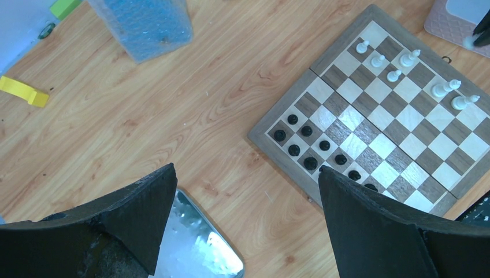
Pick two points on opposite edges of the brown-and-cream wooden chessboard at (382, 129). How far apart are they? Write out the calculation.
Real size ≈ 28.7 cm
Endpoints: (313, 63), (456, 200)
Size in pixels = √((456 − 313)² + (200 − 63)²) = 198 px
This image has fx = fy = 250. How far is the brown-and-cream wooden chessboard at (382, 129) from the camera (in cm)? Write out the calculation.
Depth = focal length × real size ÷ size in pixels = 250 × 28.7 ÷ 198 = 36.2 cm
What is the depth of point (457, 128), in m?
0.36
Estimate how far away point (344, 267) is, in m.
0.11
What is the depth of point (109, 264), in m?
0.08
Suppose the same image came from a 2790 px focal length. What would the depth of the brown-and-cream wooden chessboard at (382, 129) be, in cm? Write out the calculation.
Depth = focal length × real size ÷ size in pixels = 2790 × 28.7 ÷ 198 = 404.4 cm
